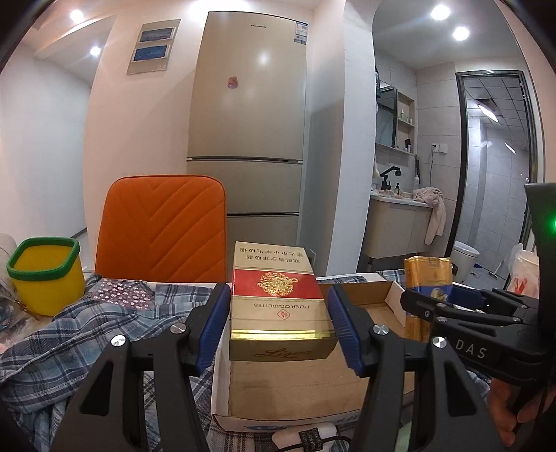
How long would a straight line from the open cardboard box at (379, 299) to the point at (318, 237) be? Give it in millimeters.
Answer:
about 1061 mm
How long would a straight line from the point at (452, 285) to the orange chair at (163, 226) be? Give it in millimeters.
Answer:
about 487 mm
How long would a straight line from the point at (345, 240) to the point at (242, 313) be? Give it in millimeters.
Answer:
about 1195 mm
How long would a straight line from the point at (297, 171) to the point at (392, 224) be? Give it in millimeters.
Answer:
about 789 mm
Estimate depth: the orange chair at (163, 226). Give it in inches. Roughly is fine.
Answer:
about 16 in
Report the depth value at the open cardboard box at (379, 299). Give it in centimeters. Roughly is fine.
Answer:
about 29 cm
